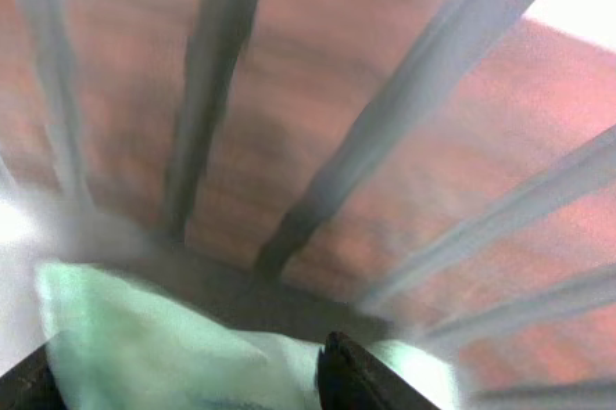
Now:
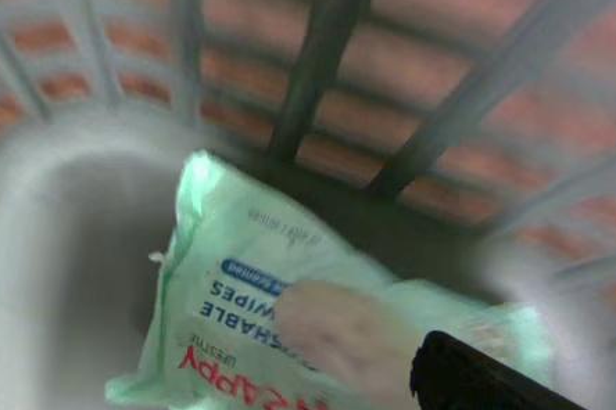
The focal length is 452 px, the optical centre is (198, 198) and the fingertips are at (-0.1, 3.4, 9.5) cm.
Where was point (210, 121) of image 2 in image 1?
[96, 201]
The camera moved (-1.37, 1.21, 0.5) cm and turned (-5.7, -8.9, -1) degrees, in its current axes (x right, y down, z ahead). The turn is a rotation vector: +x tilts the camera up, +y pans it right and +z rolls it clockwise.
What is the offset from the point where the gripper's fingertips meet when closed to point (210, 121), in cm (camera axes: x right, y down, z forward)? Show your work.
Same point in image 1: (96, 201)
Lens distortion: small
Without the rotation = (96, 201) rotated by (5.7, 8.9, 1) degrees = (168, 155)
Parallax in x = 168 - 210 = -42 px
Pixels from centre = 168 - 198 = -30 px
Depth = (focal length * move right - pixels from centre * move ahead) / parallax = (452 * (-1.37) - (-30) * 0.5) / (-42) = (-619.24 - (-15)) / (-42) = -604.24 / (-42) = 14.4 cm
Right of the camera = (x - centre x) * depth / focal length = (210 - 198) * 14.4 / 452 = 0.4 cm
Down from the camera = (y - centre y) * depth / focal length = (121 - 198) * 14.4 / 452 = -2.5 cm
Offset = (right, down, depth) - fingertips = (0.4, -2.5, 14.4) - (-0.1, 3.4, 9.5) = (0.5, -5.9, 4.9) cm
Would the fingertips close on that exact spot? no
